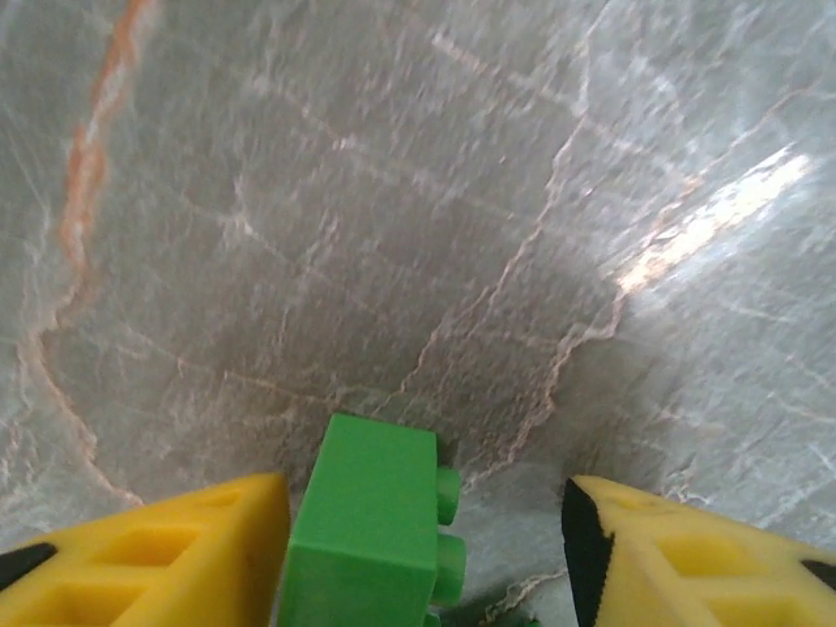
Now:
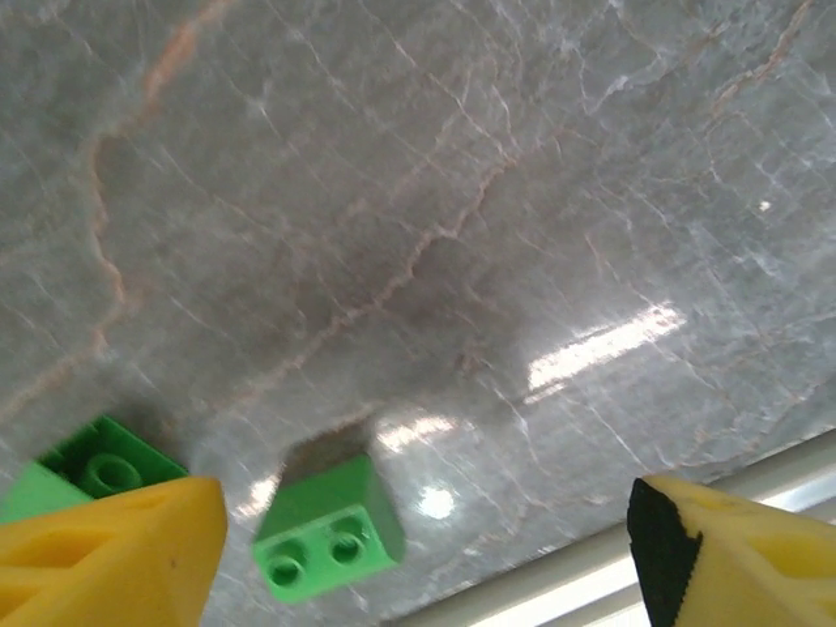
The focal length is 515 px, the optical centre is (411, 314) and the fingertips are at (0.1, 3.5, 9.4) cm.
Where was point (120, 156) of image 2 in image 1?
[75, 353]
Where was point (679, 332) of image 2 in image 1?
out of view
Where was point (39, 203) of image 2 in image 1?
[7, 442]
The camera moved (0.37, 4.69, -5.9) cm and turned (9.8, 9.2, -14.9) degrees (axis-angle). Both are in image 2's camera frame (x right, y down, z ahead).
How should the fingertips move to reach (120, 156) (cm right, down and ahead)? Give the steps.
In image 1: (75, 353)
Lens distortion: small
Without the rotation = (75, 353) rotated by (-9.8, -9.2, 14.9) degrees = (-74, 340)
Disparity in x = -74 - 120 = -194 px
Pixels from centre = -74 - 411 = -485 px
Depth = (focal length × move right - pixels from centre × move ahead) / disparity = (515 × 0.37 - (-485) × (-5.9)) / (-194) = (190.55 - 2861.5) / (-194) = -2670.95 / (-194) = 13.8 cm
Right of the camera = (x - centre x) × depth / focal length = (120 - 411) × 13.8 / 515 = -7.8 cm
Down from the camera = (y - centre y) × depth / focal length = (156 - 314) × 13.8 / 515 = -4.2 cm
Offset = (right, down, depth) - fingertips = (-7.8, -4.2, 13.8) - (0.1, 3.5, 9.4) = (-7.9, -7.7, 4.4) cm
Would closing now pinch that exact spot? no
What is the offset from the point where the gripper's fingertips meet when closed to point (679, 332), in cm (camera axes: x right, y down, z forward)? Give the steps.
In image 1: out of view, so can't triangulate
Depth ≈ 15.2 cm
Right of the camera = (x - centre x) × depth / focal length = (679 - 411) × 15.2 / 515 = 7.9 cm
Down from the camera = (y - centre y) × depth / focal length = (332 - 314) × 15.2 / 515 = 0.5 cm
Offset = (right, down, depth) - fingertips = (7.9, 0.5, 15.2) - (0.1, 3.5, 9.4) = (7.8, -3.0, 5.8) cm
Would closing now pinch that exact spot? no
